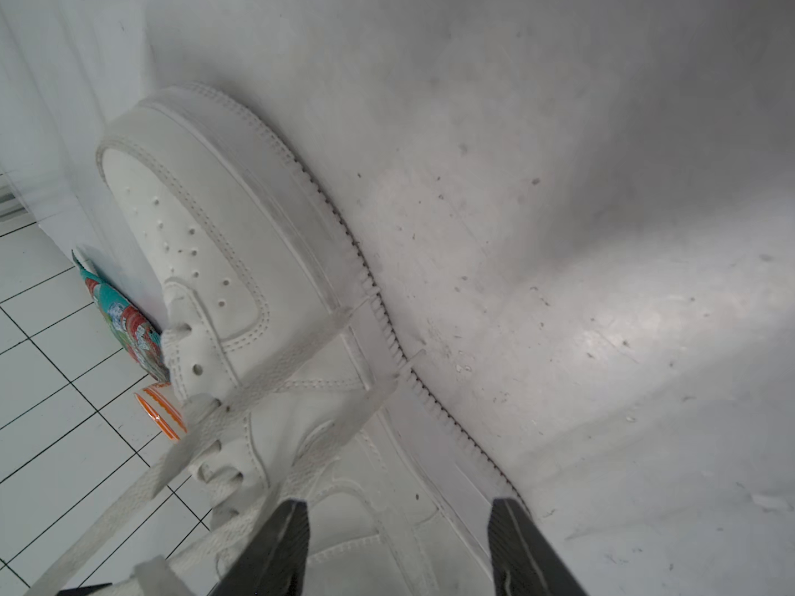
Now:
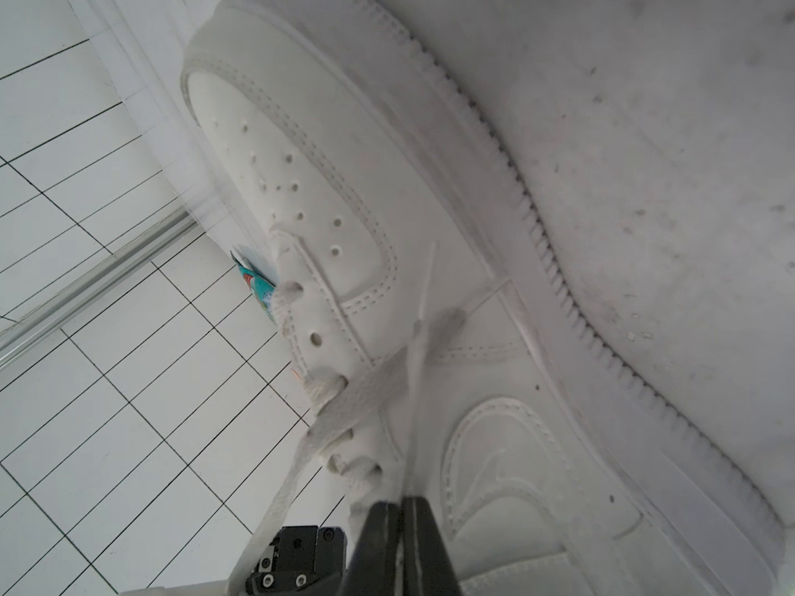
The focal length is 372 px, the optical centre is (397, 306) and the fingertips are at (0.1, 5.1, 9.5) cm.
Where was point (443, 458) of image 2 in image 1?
[293, 464]
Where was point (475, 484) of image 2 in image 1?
[316, 484]
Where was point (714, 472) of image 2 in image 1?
[488, 478]
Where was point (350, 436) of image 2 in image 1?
[218, 449]
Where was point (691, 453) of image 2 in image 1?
[474, 465]
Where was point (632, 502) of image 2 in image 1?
[432, 499]
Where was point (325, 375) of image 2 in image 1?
[202, 398]
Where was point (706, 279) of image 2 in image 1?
[501, 329]
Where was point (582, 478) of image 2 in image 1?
[396, 481]
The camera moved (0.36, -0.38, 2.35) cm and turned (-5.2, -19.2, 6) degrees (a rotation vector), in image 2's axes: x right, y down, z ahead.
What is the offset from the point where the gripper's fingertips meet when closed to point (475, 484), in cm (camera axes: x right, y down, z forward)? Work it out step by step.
Match in image 1: (316, 484)
Lens distortion: small
Corrected for the turn = (316, 484) rotated by (5.2, 19.2, -6) degrees = (459, 443)
Disparity in y = 443 - 484 = -41 px
Pixels from centre = 443 - 306 = 137 px
Depth = (focal length * move down - pixels from centre * move ahead) / disparity = (372 * (-0.38) - 137 * 2.35) / (-41) = (-141.36 - 321.95) / (-41) = -463.31 / (-41) = 11.3 cm
Right of the camera: about 2.4 cm
Down from the camera: about 5.1 cm
From the fingertips = (right, down, depth) - fingertips = (2.4, 5.1, 11.3) - (0.1, 5.1, 9.5) = (2.3, 0.0, 1.8) cm
If I closed now, would that point be between the fingertips? no
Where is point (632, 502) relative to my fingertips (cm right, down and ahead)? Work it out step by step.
Match in image 1: (432, 499)
Lens distortion: small, but non-square pixels can throw off triangulation
Estimated depth: about 10.5 cm
Right of the camera: about 6.7 cm
Down from the camera: about 5.2 cm
From the fingertips = (right, down, depth) - fingertips = (6.7, 5.2, 10.5) - (0.1, 5.1, 9.5) = (6.6, 0.1, 1.0) cm
If I closed now, would that point be between the fingertips? no
